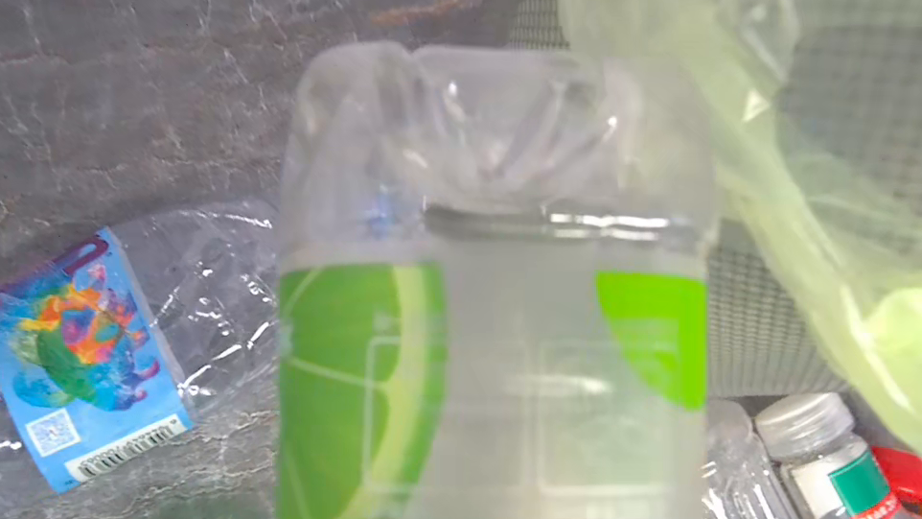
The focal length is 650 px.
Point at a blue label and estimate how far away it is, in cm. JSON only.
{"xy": [71, 336], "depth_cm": 22.6}
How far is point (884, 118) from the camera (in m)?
0.089
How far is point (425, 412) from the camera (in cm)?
6.3
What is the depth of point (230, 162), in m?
0.310
